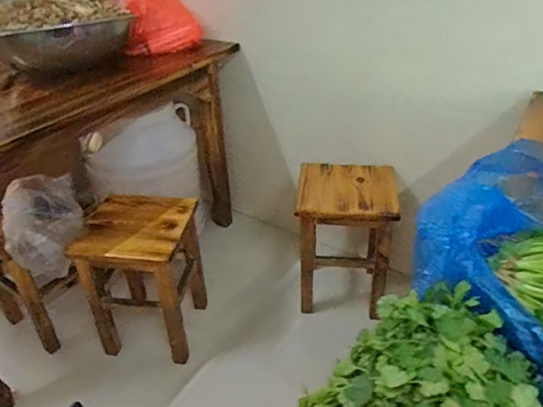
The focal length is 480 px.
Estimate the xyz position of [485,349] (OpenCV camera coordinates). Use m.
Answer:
(0.208, 0.143, 0.474)

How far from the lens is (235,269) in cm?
178.8

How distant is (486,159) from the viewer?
24.30 inches

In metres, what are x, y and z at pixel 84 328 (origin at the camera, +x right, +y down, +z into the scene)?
(-0.578, 0.387, 1.449)

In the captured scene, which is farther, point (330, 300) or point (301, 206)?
point (330, 300)

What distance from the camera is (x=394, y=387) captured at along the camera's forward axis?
0.422 metres

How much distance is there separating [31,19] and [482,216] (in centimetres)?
126.2

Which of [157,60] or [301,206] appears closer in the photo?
[301,206]

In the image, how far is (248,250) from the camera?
73.16 inches

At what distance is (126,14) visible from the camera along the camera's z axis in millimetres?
1497

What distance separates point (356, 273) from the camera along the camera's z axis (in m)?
1.527

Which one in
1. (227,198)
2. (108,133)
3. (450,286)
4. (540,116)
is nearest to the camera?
(450,286)

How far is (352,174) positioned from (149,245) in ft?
2.144

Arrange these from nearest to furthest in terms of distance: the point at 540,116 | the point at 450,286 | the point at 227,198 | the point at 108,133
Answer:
the point at 450,286
the point at 540,116
the point at 108,133
the point at 227,198

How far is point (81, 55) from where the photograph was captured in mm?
1303

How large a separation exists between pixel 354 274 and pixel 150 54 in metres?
0.981

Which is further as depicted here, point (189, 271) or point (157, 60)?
point (157, 60)

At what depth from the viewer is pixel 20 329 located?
1598 mm

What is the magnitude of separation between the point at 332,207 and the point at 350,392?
92.1 cm

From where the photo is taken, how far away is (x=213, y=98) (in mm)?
1725

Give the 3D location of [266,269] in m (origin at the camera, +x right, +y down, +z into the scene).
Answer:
(-0.019, 0.244, 1.757)

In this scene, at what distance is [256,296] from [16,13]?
1.128m

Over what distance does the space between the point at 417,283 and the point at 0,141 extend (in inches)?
36.14
